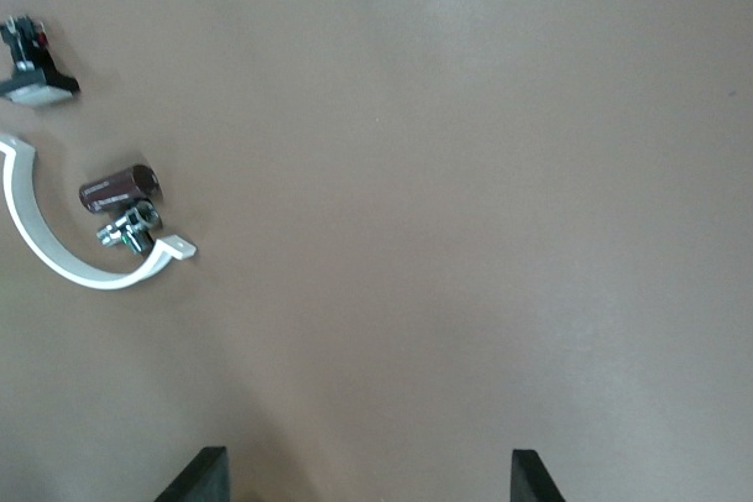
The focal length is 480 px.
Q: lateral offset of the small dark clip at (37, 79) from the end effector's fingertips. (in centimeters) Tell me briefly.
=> Best guess: 28.6 centimeters to the left.
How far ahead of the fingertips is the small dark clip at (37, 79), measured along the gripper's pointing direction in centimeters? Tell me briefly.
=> Approximately 24.4 centimeters.
